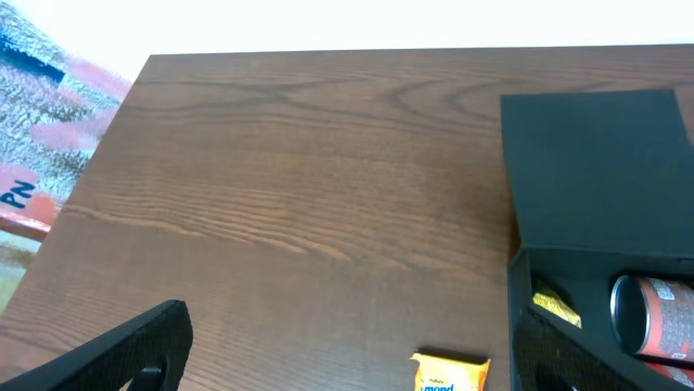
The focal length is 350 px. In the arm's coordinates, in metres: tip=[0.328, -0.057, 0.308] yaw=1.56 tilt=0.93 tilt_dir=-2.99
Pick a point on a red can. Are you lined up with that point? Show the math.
Red can: at (652, 302)
Spot straight below the gripper: (407, 358)
Error right in the picture ≈ 0.206 m
Error up in the picture ≈ 0.040 m
Picture right, in the arm's axes = (cos(yaw), sin(yaw)) = (cos(1.56), sin(1.56)) = (0.011, 1.000)
Picture up, in the arm's axes = (-sin(yaw), cos(yaw)) = (-1.000, 0.011)
Move = error right * picture right + error up * picture up = 0.206 * (0.011, 1.000) + 0.040 * (-1.000, 0.011) = (-0.038, 0.206) m
New position = tip + move = (0.328, -0.057) + (-0.038, 0.206) = (0.290, 0.149) m
Distance to move = sqrt((-0.038)^2 + 0.206^2) = 0.209 m
Lined up (within 0.02 m)? 0.209 >= 0.02, so no
